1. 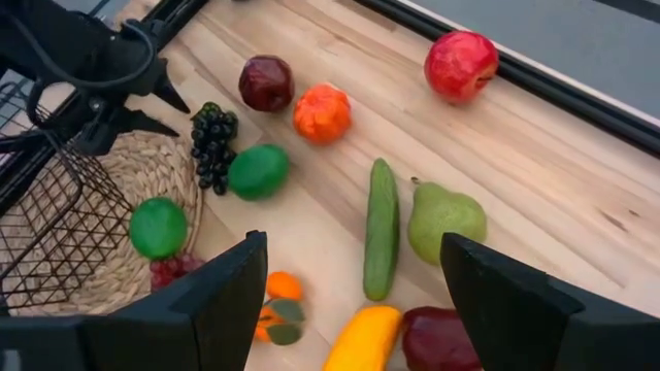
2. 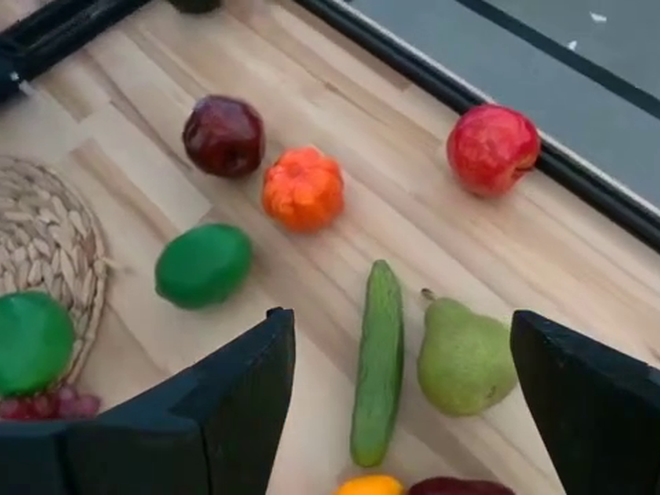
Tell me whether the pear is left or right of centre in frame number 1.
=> right
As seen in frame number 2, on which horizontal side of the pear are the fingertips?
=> left
